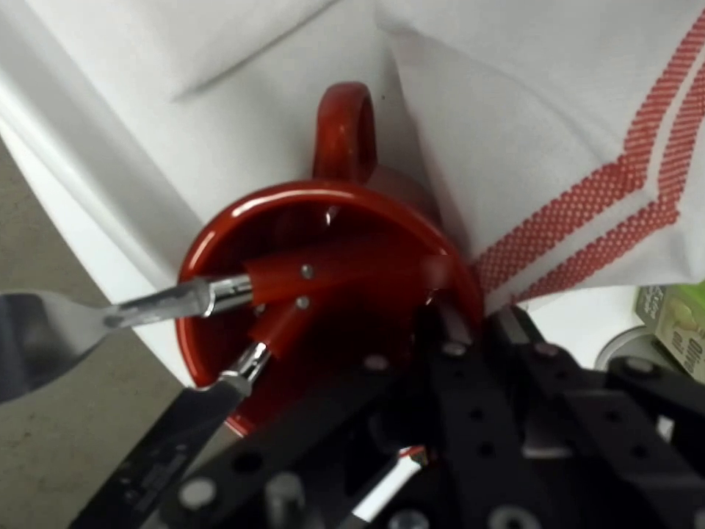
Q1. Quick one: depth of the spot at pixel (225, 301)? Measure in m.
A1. 0.147

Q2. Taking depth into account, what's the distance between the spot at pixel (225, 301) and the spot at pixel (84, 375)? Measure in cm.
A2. 122.9

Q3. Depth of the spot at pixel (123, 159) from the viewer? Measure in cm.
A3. 22.5

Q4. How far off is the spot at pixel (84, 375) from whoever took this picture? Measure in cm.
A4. 121.4

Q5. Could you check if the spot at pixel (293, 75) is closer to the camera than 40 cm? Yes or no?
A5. Yes

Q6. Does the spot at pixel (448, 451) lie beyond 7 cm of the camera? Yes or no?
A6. Yes

